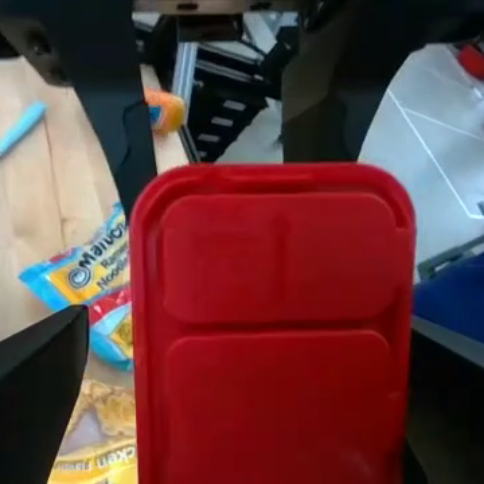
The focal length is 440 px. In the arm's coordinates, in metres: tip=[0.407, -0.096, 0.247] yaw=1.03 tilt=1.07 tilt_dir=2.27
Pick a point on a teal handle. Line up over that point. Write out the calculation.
Teal handle: at (35, 112)
Where the gripper would land: (233, 322)
Offset right in the image ≈ -0.059 m
Offset up in the image ≈ 0.335 m
Image right, in the arm's axes = (cos(yaw), sin(yaw)) = (cos(1.03), sin(1.03)) = (0.515, 0.857)
Image up, in the arm's axes = (-sin(yaw), cos(yaw)) = (-0.857, 0.515)
Move = offset right × image right + offset up × image up = -0.059 × (0.515, 0.857) + 0.335 × (-0.857, 0.515) = (-0.317, 0.122) m
New position = tip + move = (0.407, -0.096) + (-0.317, 0.122) = (0.090, 0.026) m
Length of the move = √((-0.317)² + 0.122²) = 0.340 m
Lined up before moving (within 0.02 m)? 0.340 ≥ 0.02, so no
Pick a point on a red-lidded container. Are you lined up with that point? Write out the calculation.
Red-lidded container: at (272, 246)
Where the gripper would land: (233, 322)
Offset right in the image ≈ -0.020 m, ignoring height (the point only appears right of the landing spot because of the viewpoint)
Offset up in the image ≈ -0.008 m, ignoring height (the point only appears above the landing spot because of the viewpoint)
Image right, in the arm's axes = (cos(yaw), sin(yaw)) = (cos(1.03), sin(1.03)) = (0.515, 0.857)
Image up, in the arm's axes = (-sin(yaw), cos(yaw)) = (-0.857, 0.515)
Move = offset right × image right + offset up × image up = -0.020 × (0.515, 0.857) + (-0.008) × (-0.857, 0.515) = (-0.003, -0.021) m
New position = tip + move = (0.407, -0.096) + (-0.003, -0.021) = (0.404, -0.117) m
Length of the move = √((-0.003)² + (-0.021)²) = 0.021 m
Lined up (within 0.02 m)? 0.021 ≥ 0.02, so no
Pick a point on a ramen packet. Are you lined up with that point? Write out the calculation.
Ramen packet: at (96, 461)
Where the gripper would land: (233, 322)
Offset right in the image ≈ 0.047 m, ignoring height (the point only appears left of the landing spot because of the viewpoint)
Offset up in the image ≈ 0.006 m, ignoring height (the point only appears below the landing spot because of the viewpoint)
Image right, in the arm's axes = (cos(yaw), sin(yaw)) = (cos(1.03), sin(1.03)) = (0.515, 0.857)
Image up, in the arm's axes = (-sin(yaw), cos(yaw)) = (-0.857, 0.515)
Move = offset right × image right + offset up × image up = 0.047 × (0.515, 0.857) + 0.006 × (-0.857, 0.515) = (0.019, 0.043) m
New position = tip + move = (0.407, -0.096) + (0.019, 0.043) = (0.426, -0.053) m
Length of the move = √(0.019² + 0.043²) = 0.047 m
Lined up (within 0.02 m)? 0.047 ≥ 0.02, so no
